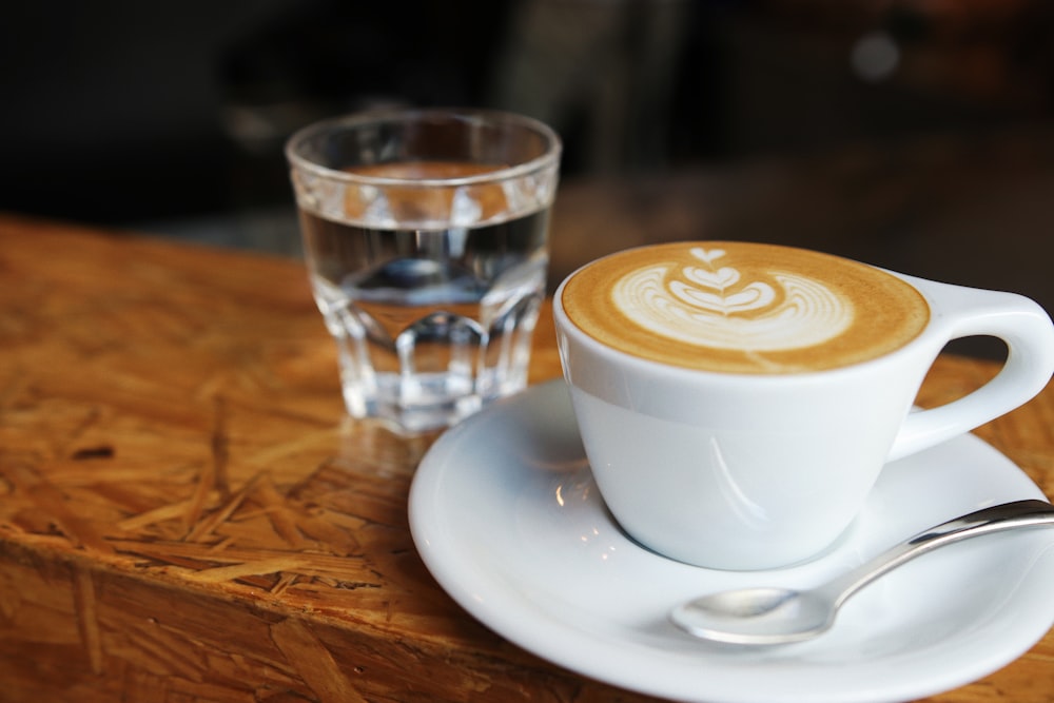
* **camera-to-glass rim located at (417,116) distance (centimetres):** 50.0
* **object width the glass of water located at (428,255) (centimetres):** 6.9
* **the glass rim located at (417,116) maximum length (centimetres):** 8.0
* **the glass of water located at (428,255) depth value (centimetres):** 46.4
